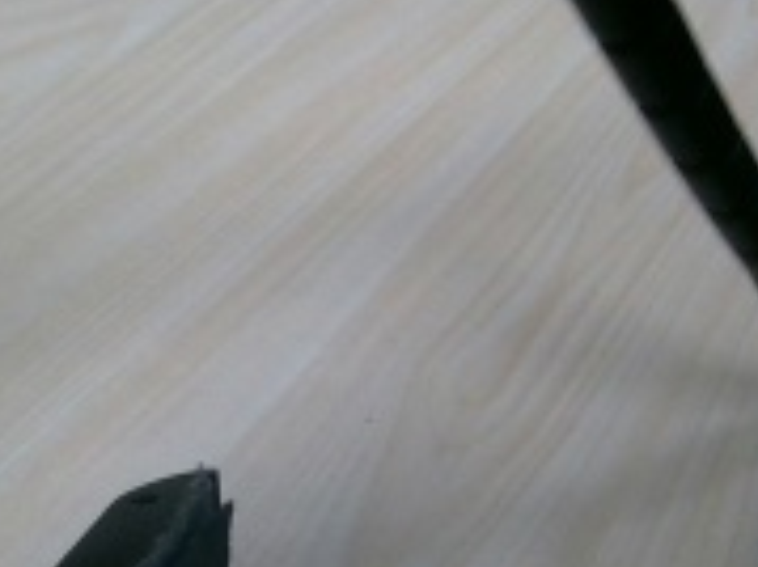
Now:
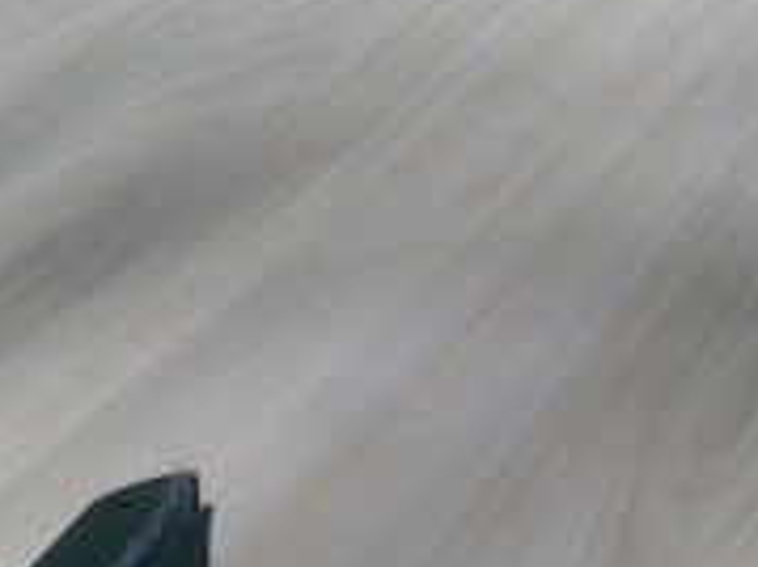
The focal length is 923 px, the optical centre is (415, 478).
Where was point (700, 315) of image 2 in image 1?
[473, 276]
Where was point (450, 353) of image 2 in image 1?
[214, 319]
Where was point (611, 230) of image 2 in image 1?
[392, 196]
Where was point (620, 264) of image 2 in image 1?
[397, 229]
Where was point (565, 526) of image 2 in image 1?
[315, 485]
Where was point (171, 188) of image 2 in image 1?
out of view
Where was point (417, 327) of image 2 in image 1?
[181, 295]
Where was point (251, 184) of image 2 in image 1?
[21, 156]
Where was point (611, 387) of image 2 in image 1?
[376, 347]
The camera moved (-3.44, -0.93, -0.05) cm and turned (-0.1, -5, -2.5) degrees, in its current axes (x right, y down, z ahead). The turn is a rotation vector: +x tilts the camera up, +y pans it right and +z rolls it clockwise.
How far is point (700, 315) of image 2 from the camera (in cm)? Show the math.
Same point in image 1: (473, 276)
Lens distortion: small
With the camera's turn undone = (473, 276) rotated by (0.1, 5, 2.5) degrees = (563, 277)
Parallax in x = 563 - 700 = -137 px
Pixels from centre = 563 - 415 = 148 px
Depth = (focal length × move right - pixels from centre × move ahead) / parallax = (923 × (-3.44) - 148 × (-0.05)) / (-137) = (-3175.12 - (-7.4)) / (-137) = -3167.72 / (-137) = 23.1 cm
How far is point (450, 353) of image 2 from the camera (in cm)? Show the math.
Same point in image 1: (214, 319)
Lens distortion: small
With the camera's turn undone = (214, 319) rotated by (0.1, 5, 2.5) degrees = (304, 313)
Parallax in x = 304 - 450 = -146 px
Pixels from centre = 304 - 415 = -111 px
Depth = (focal length × move right - pixels from centre × move ahead) / parallax = (923 × (-3.44) - (-111) × (-0.05)) / (-146) = (-3175.12 - 5.55) / (-146) = -3180.67 / (-146) = 21.8 cm
